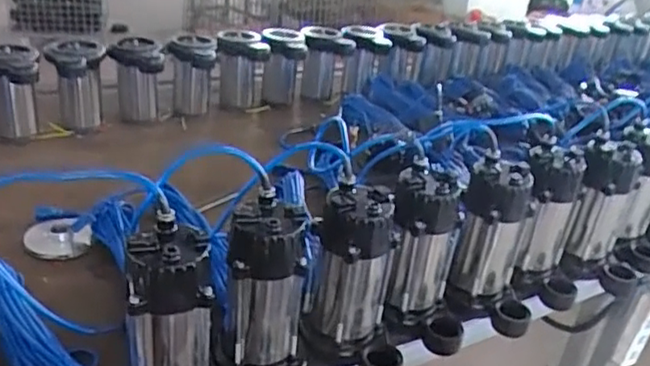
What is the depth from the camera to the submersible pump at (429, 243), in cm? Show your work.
Edges: (424, 156), (425, 347)
True span across the line of sight: about 27.3 cm
Span in the image = sqrt((425 - 424)^2 + (347 - 156)^2) = 191 px
Focal length: about 630 px
Distance = focal length * true span / span in the image = 630 * 27.3 / 191 = 90.0 cm
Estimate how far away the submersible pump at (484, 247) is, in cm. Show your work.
Edges: (503, 159), (499, 333)
True span across the line of sight: about 26.7 cm
Span in the image = sqrt((503 - 499)^2 + (333 - 159)^2) = 174 px
Distance = focal length * true span / span in the image = 630 * 26.7 / 174 = 96.7 cm
